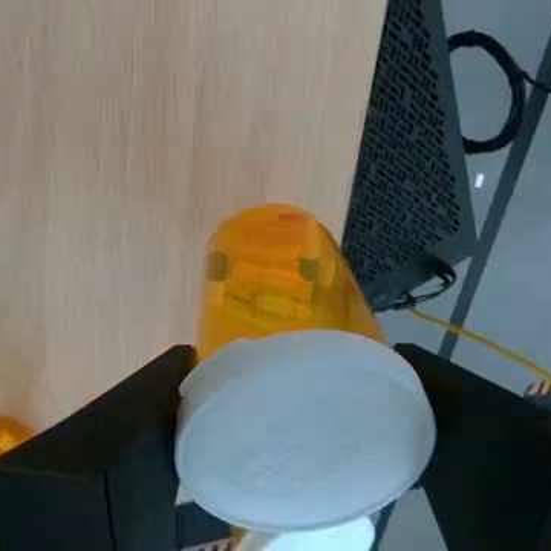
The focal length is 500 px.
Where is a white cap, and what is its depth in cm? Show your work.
Pixel: (308, 423)
Edges: (176, 444), (432, 416)
Span in pixels = √((432 − 176)² + (444 − 416)²) = 258 px
Physical span ≈ 4.3 cm
Distance from the camera = focal length × physical span / span in pixels = 500 × 4.3 / 258 = 8.3 cm
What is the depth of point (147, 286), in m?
0.159
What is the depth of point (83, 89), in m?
0.123
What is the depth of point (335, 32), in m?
0.134
